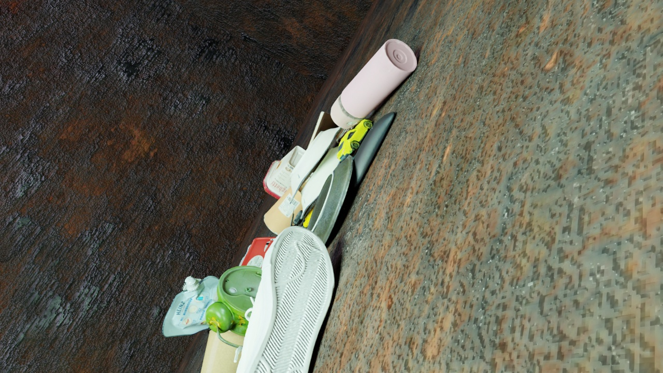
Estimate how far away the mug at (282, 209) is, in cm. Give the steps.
Opposite edges: (301, 191), (267, 228)
Physical size across the line of sight ≈ 11.4 cm
Apparent size = sqrt((301 - 267)^2 + (228 - 191)^2) = 50 px
Focal length ≈ 480 px
Depth = focal length * physical size / apparent size = 480 * 11.4 / 50 = 109.4 cm
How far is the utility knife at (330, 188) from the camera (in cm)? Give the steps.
Opposite edges: (353, 158), (308, 229)
Physical size across the line of sight ≈ 16.2 cm
Apparent size = sqrt((353 - 308)^2 + (229 - 158)^2) = 84 px
Depth = focal length * physical size / apparent size = 480 * 16.2 / 84 = 92.6 cm
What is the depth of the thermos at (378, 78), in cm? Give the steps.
Opposite edges: (409, 46), (333, 122)
Physical size across the line of sight ≈ 19.1 cm
Apparent size = sqrt((409 - 333)^2 + (122 - 46)^2) = 107 px
Depth = focal length * physical size / apparent size = 480 * 19.1 / 107 = 85.7 cm
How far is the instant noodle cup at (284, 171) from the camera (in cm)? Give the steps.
Opposite edges: (297, 145), (271, 196)
Physical size across the line of sight ≈ 14.7 cm
Apparent size = sqrt((297 - 271)^2 + (196 - 145)^2) = 57 px
Depth = focal length * physical size / apparent size = 480 * 14.7 / 57 = 123.8 cm
